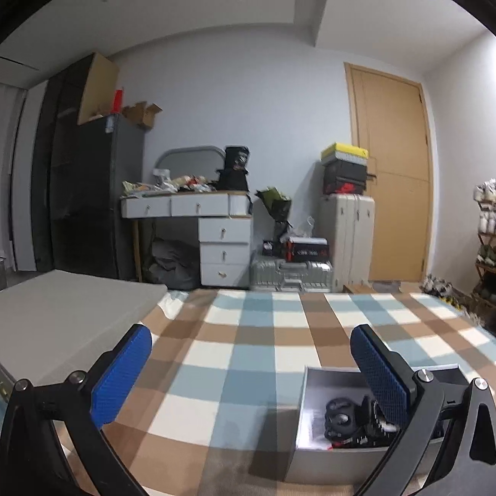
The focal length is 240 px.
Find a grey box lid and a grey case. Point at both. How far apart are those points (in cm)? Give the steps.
Grey box lid: pixel (71, 321), depth ≈ 28.0 cm
Grey case: pixel (270, 274), depth ≈ 130.4 cm
Gap in the image plane ≈ 39.0 cm
Depth gap = 130.4 - 28.0 = 102.4 cm
Total distance = √(gap in the image plane² + depth gap²) = √(39.0² + 102.4²) = 109.6 cm
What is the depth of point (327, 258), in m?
1.280
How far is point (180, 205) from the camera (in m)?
1.467
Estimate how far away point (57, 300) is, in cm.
33.8
